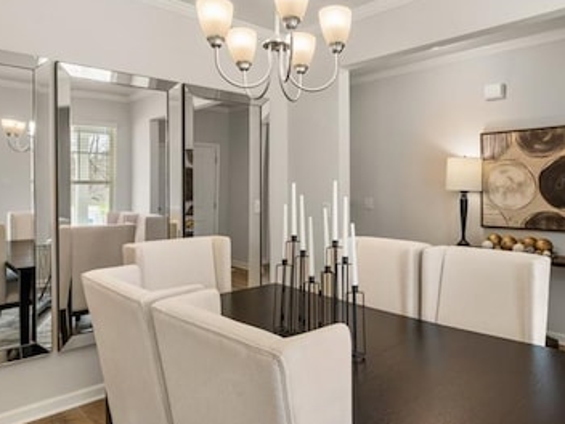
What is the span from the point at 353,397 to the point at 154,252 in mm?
1626

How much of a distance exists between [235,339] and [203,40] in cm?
300

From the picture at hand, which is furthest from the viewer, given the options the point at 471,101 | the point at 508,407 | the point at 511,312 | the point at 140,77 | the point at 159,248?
the point at 471,101

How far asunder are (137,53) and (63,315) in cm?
168

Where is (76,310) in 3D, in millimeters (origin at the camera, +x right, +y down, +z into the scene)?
(-1190, 578, 3062)

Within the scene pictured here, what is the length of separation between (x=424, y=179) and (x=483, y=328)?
9.06ft

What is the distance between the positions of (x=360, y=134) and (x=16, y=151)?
332 centimetres

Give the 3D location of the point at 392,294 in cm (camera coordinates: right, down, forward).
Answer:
(54, 40, 220)

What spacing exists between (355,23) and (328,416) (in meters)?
3.11

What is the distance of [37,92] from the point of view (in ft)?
9.37

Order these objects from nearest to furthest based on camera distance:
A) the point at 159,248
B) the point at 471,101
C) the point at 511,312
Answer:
the point at 511,312
the point at 159,248
the point at 471,101

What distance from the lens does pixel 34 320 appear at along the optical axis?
2.92 metres

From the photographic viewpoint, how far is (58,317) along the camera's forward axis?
3.00 metres

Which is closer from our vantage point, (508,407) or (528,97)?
(508,407)

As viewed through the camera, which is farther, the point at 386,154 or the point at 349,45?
the point at 386,154

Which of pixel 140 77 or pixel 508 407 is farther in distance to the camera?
pixel 140 77

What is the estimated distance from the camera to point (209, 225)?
3.56 meters

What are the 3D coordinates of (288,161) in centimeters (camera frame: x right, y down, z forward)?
(7, -44, 405)

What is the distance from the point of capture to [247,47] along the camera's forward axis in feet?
6.39

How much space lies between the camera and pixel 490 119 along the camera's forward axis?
149 inches

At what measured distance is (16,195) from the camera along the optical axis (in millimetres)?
2844

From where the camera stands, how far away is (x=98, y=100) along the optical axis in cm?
308

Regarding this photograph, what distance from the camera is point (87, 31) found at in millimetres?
3015
